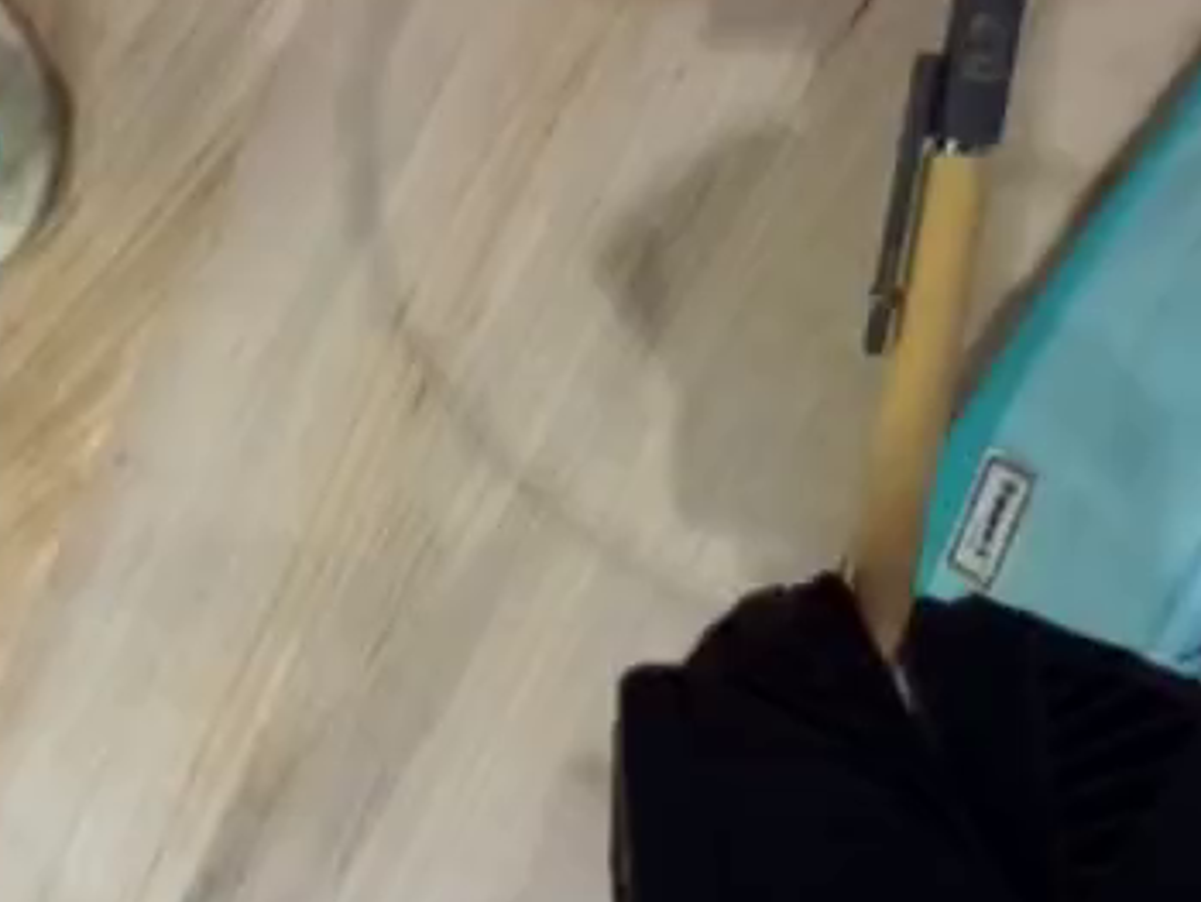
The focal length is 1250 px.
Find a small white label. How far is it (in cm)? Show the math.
Pixel: (1000, 499)
Endpoints: (970, 578), (1012, 466)
Apparent span = sqrt((1012 - 970)^2 + (578 - 466)^2) = 120 px
True span ≈ 3.1 cm
Distance from the camera = focal length * true span / apparent span = 1250 * 3.1 / 120 = 32.3 cm
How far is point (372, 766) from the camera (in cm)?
42.8
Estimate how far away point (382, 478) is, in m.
0.397
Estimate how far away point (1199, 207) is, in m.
0.288
